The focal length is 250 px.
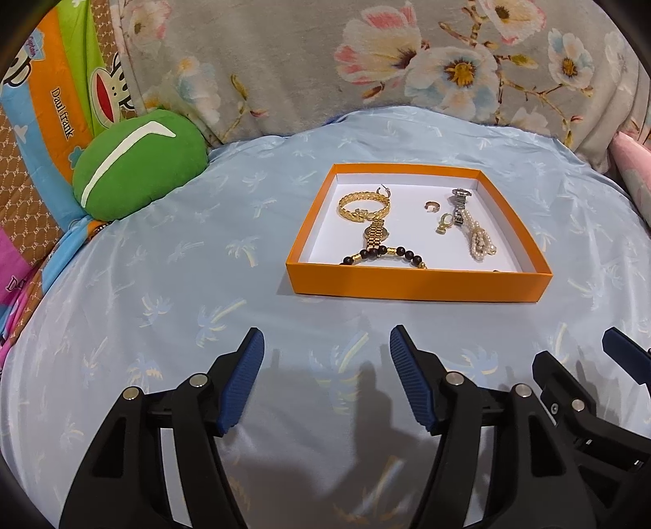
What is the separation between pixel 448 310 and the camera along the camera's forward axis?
165 mm

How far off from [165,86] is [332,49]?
42.4cm

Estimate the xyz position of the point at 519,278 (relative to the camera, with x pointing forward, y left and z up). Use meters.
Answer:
(0.145, -0.144, -0.011)

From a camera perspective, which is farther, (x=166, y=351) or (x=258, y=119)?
(x=258, y=119)

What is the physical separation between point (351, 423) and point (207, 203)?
1.189ft

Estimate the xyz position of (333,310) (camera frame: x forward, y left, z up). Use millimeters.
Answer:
(181, -6, -34)

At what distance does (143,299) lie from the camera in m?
0.21

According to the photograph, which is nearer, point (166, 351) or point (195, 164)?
point (166, 351)

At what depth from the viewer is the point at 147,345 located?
0.17 metres

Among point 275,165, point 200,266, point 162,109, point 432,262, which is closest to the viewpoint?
point 432,262

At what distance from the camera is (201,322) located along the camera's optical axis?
0.601 ft

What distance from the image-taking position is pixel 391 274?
164 mm

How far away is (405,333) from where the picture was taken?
0.341 ft

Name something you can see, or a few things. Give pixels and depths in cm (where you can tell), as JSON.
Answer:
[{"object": "bangle", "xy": [364, 206]}, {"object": "cushion", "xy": [138, 175], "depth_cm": 39.9}, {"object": "box", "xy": [419, 281], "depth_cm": 16.5}, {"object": "bead bracelet", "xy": [382, 250]}, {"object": "bed", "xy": [204, 285], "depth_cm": 21.8}]

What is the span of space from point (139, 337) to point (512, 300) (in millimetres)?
319

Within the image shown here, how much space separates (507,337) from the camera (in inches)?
5.43

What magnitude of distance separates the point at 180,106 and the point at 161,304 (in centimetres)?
55.9

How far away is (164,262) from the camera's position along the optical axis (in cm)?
25.6
